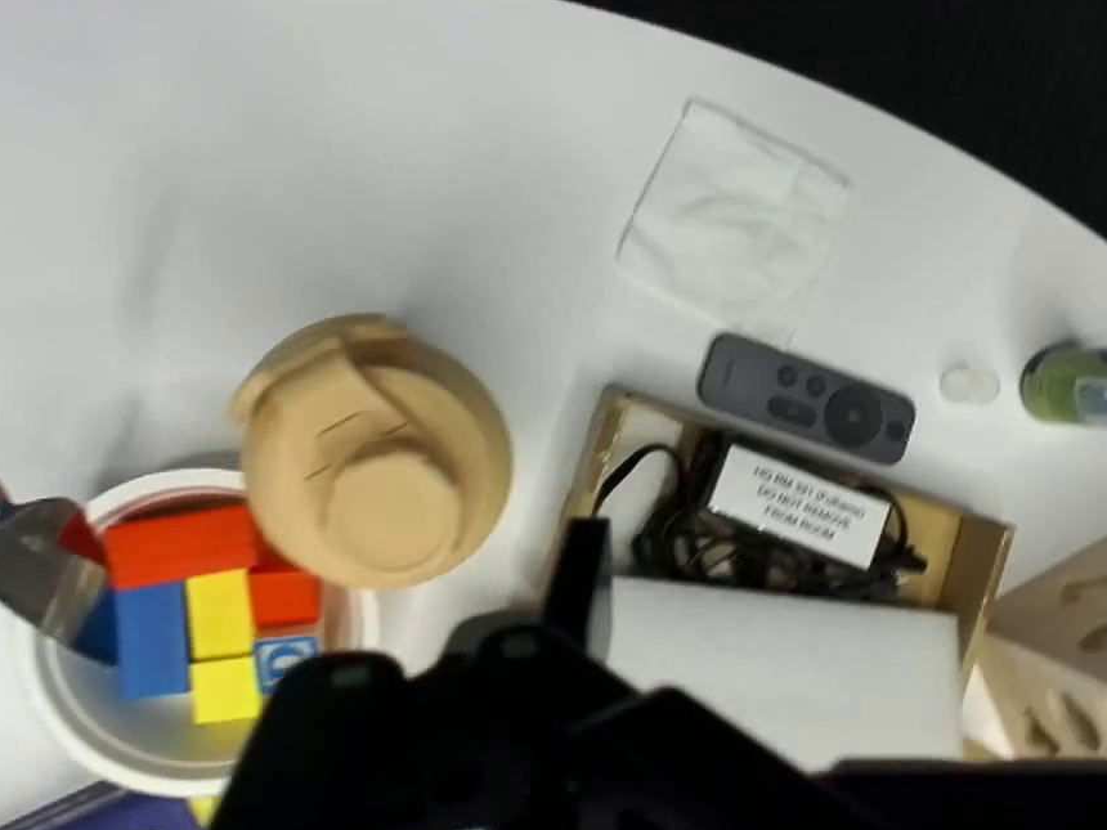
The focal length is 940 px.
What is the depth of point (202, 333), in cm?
48.1
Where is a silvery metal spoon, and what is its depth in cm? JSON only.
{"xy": [25, 546], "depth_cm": 42.1}
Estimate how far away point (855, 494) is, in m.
0.527
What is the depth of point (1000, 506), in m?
0.608
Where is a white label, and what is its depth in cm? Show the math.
Pixel: (798, 506)
Edges: (717, 476), (880, 538)
Span in the image = sqrt((880 - 717)^2 + (538 - 476)^2) = 174 px
Real span ≈ 10.1 cm
Distance from the camera = focal length * real span / span in the image = 940 * 10.1 / 174 = 54.6 cm
